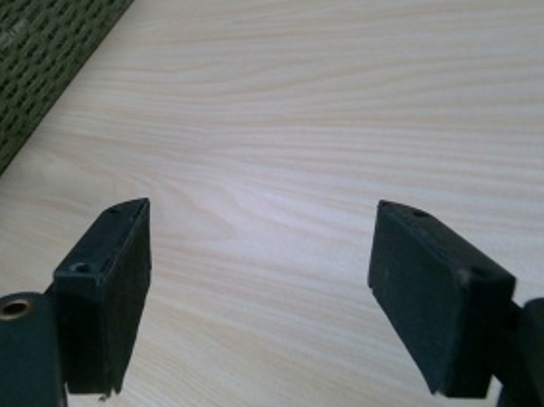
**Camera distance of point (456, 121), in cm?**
Around 22.8 centimeters.

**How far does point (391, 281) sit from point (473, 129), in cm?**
Best guess: 15.6 centimeters.

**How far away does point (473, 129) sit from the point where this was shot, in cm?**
Estimated at 22.1 centimeters.

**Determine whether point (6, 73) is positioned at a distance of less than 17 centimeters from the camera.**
no

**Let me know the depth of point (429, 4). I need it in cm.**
27.8 centimeters from the camera.

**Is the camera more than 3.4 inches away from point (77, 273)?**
no

